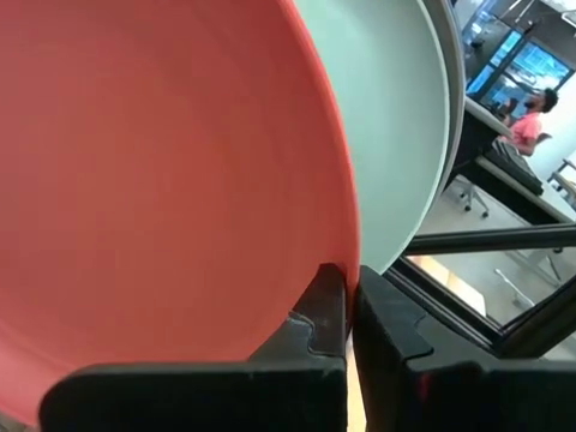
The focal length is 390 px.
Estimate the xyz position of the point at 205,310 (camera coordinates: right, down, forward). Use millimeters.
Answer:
(-31, 36, 151)

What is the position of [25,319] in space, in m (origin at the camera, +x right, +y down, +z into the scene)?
(-0.113, 0.045, 0.173)

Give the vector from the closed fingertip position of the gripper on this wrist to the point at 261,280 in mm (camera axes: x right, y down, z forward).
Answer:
(-26, 3, 31)

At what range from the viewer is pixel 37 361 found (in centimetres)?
17.2

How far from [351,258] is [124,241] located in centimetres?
9.5

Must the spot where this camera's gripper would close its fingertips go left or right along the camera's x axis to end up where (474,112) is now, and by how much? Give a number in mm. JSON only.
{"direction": "right", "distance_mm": 423}

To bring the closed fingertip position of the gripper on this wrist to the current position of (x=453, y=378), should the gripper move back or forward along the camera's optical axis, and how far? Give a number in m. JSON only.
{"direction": "back", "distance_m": 0.065}

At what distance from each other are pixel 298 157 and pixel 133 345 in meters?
0.11

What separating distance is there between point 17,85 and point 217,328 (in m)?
0.11

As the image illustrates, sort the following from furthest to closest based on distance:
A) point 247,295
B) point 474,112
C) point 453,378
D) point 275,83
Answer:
point 474,112
point 247,295
point 275,83
point 453,378

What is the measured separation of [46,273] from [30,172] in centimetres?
4.4

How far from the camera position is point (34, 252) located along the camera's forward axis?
0.17m

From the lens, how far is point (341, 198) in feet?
0.35

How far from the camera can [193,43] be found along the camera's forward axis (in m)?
0.12

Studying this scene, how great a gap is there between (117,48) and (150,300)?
0.09 m

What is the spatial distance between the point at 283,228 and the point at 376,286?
4.8cm

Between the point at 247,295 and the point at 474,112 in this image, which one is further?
the point at 474,112

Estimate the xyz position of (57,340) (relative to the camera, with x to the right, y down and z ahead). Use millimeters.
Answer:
(-100, 54, 173)

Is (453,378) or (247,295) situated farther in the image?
(247,295)

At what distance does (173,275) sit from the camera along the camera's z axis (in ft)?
0.50

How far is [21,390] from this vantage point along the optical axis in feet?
0.54

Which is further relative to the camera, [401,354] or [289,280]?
[289,280]

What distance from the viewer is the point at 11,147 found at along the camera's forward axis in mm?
149

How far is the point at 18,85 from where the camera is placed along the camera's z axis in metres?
0.14

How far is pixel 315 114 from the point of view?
10.5 centimetres

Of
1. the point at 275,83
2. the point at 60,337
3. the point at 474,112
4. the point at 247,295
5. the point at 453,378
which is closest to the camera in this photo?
the point at 453,378

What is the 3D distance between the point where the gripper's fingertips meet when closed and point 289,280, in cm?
2.8
